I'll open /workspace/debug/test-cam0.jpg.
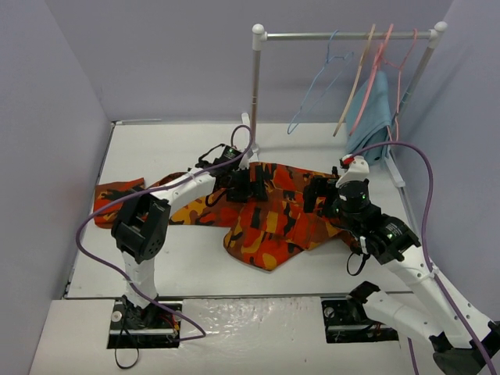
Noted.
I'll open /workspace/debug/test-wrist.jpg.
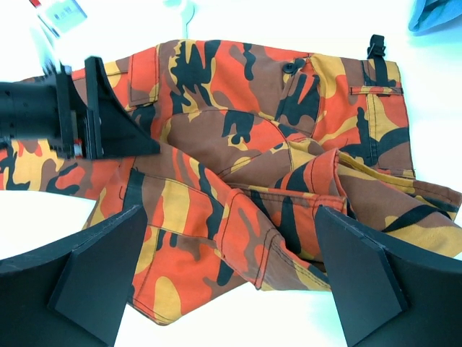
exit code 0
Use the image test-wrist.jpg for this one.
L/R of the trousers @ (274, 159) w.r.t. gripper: right
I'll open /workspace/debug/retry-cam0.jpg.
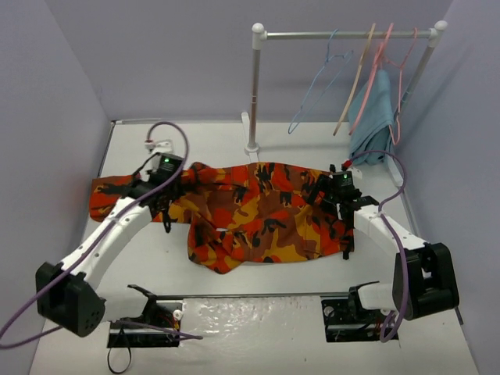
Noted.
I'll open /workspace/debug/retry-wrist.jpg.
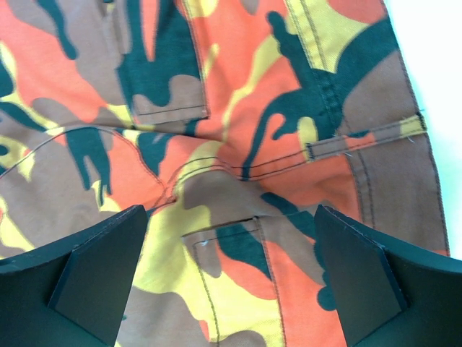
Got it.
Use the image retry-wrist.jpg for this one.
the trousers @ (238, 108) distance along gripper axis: 7.1 cm
